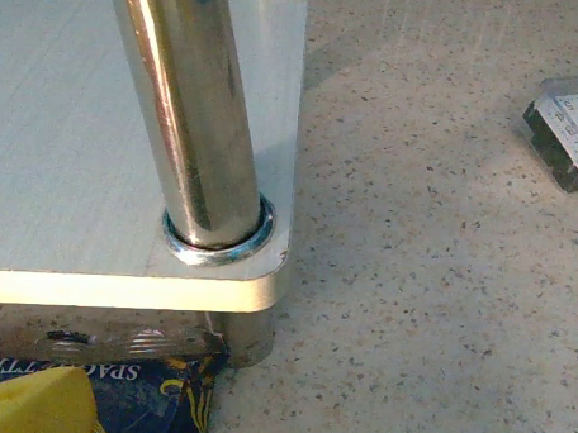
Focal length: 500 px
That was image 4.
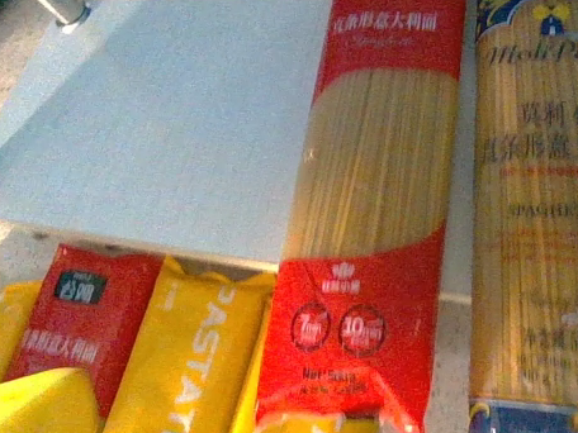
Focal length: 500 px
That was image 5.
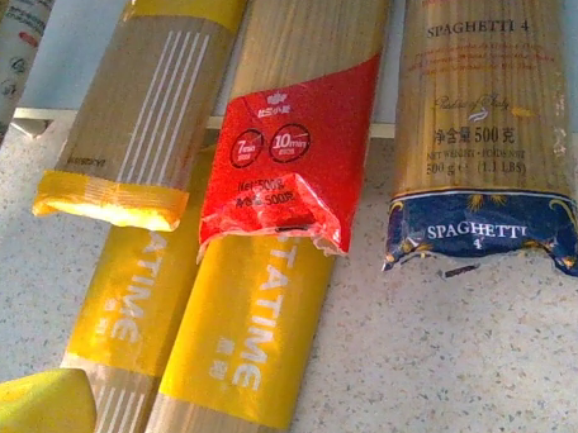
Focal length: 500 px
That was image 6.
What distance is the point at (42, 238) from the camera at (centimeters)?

39.9cm

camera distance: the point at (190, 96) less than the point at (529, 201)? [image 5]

no

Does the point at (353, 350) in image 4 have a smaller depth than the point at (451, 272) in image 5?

yes

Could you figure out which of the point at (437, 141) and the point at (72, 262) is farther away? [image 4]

the point at (437, 141)

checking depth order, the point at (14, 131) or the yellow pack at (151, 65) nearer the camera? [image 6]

the yellow pack at (151, 65)

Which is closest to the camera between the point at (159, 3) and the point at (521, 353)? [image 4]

the point at (159, 3)

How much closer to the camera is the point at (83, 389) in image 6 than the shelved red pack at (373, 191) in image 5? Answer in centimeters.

14.8cm

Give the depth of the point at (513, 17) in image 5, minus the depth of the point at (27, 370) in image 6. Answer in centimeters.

-10.1cm

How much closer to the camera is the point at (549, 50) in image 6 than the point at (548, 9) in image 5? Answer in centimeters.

4.2cm

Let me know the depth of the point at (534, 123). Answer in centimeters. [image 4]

25.0cm

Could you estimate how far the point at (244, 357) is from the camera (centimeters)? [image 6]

28.0cm

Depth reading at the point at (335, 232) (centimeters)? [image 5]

24.0cm

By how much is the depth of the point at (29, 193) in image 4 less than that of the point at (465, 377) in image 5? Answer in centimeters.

13.3cm

